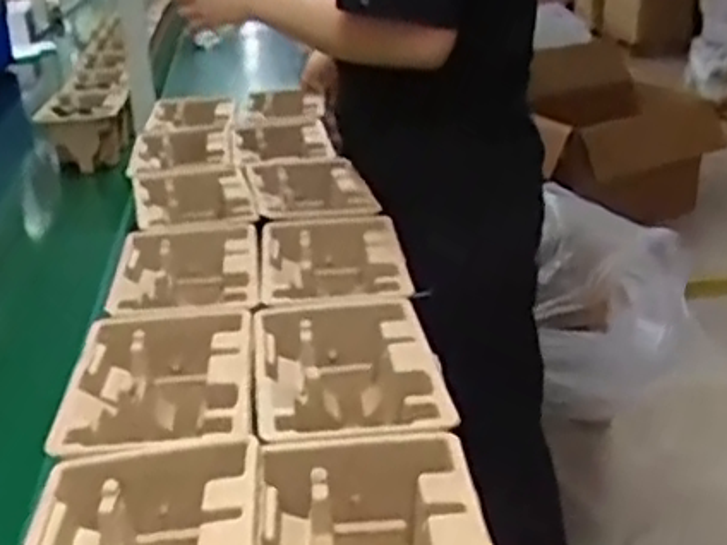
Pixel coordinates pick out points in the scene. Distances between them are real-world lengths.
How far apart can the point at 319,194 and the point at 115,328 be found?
0.396m

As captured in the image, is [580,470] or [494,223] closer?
[494,223]

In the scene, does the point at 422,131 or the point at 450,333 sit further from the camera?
the point at 450,333

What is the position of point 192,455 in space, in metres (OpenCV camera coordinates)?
(-0.116, 0.125, 0.651)

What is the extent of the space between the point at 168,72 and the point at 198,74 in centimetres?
7.5

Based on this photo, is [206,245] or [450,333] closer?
[206,245]

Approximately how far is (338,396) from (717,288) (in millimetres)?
1741

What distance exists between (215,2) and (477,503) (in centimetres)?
63.7

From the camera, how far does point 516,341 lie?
1391 millimetres

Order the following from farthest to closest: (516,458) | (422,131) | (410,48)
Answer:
(516,458) > (422,131) > (410,48)

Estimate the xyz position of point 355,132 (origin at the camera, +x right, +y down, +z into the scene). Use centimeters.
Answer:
(-0.9, -17.1, 117.1)

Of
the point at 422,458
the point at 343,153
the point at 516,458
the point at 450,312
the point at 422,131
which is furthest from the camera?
the point at 516,458

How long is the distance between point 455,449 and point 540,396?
2.882 ft

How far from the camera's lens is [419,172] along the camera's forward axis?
1150 mm

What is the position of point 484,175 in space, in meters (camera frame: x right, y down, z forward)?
(0.138, -0.111, 1.091)

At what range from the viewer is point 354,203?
1127 millimetres

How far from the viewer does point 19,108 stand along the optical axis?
7.702 feet

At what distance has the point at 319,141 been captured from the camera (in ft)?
4.341

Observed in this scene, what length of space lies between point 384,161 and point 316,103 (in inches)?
13.45

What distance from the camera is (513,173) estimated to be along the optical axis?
1058 millimetres

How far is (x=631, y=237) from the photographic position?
1.519 metres

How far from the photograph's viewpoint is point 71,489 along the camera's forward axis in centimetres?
65.0

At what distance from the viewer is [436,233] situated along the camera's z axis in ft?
4.051
